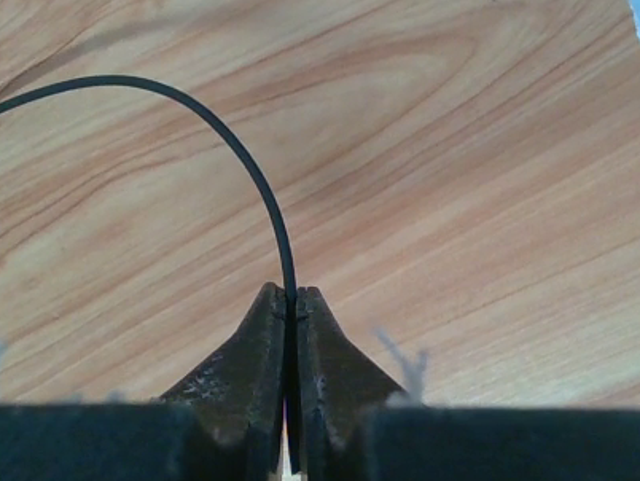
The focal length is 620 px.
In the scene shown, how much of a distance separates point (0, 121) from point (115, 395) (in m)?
0.09

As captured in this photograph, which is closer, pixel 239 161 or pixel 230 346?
pixel 230 346

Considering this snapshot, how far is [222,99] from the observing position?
0.17 metres

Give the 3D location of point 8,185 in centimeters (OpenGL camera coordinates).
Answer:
(-9.1, 1.6, -17.7)

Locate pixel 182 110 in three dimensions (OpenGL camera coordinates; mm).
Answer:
(-39, 36, -170)

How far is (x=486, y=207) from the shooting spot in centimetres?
17.2

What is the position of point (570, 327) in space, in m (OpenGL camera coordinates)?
(0.070, -0.024, -0.178)

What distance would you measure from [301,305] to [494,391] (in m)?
0.08

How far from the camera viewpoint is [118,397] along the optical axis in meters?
0.19

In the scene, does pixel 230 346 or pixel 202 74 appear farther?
pixel 202 74

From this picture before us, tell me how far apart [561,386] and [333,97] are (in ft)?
0.34

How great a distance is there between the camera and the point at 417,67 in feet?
0.54

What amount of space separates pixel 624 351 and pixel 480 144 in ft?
0.24

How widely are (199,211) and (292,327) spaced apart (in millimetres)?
71

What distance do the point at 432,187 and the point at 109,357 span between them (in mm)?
108

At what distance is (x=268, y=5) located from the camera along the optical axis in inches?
6.44

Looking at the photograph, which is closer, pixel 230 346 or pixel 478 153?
pixel 230 346

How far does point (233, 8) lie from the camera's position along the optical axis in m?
0.16

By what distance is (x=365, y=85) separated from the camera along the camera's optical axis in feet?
0.55

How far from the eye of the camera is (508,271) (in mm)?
175

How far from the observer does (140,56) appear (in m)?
0.17
